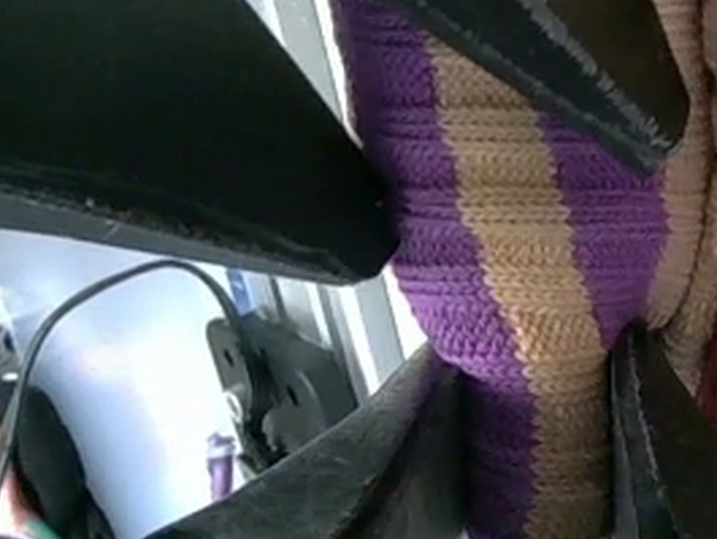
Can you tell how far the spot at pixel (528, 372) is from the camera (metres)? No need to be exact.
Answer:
0.12 metres
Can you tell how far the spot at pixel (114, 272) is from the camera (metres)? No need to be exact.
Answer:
0.44 metres
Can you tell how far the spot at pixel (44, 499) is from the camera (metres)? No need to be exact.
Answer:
0.66 metres
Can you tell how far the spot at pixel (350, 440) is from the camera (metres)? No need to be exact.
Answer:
0.10 metres
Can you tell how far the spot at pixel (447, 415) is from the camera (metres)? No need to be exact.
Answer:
0.12 metres
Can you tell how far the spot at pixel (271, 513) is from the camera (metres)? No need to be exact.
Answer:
0.09 metres
